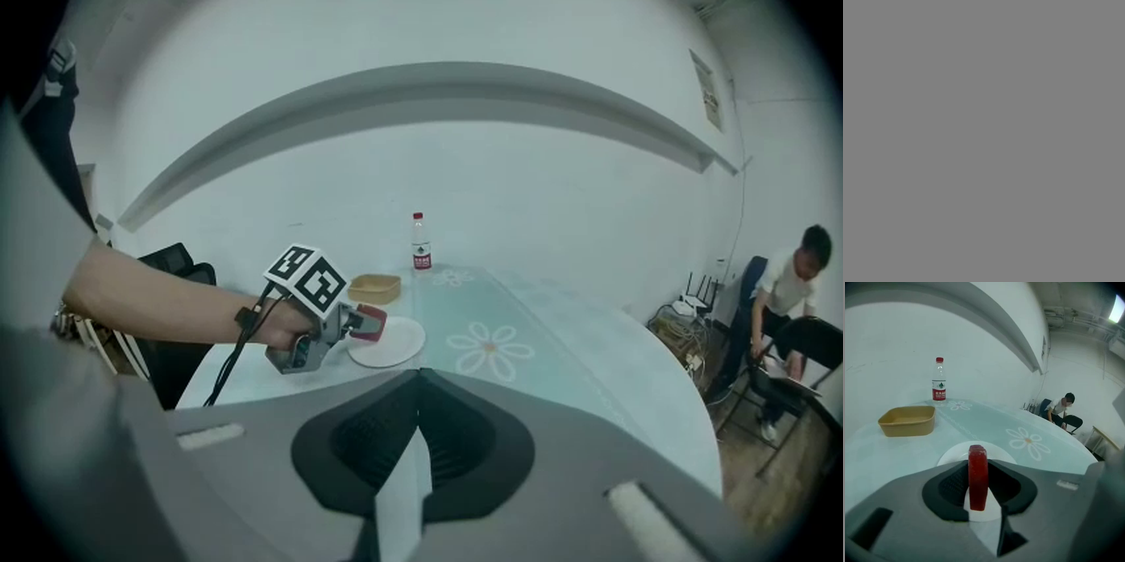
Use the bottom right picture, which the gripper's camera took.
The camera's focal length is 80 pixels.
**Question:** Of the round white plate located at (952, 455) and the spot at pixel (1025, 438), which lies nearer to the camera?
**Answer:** I'd say the round white plate located at (952, 455).

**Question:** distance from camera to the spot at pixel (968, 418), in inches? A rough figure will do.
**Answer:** Somewhere near 12 inches.

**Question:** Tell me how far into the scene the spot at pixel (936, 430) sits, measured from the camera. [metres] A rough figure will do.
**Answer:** 0.21 metres from the camera.

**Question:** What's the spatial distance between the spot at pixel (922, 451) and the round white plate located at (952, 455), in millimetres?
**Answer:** approx 71 millimetres

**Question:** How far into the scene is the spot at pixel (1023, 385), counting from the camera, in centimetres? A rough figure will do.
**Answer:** Close to 145 centimetres.

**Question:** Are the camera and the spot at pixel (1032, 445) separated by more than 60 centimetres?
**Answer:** Nope

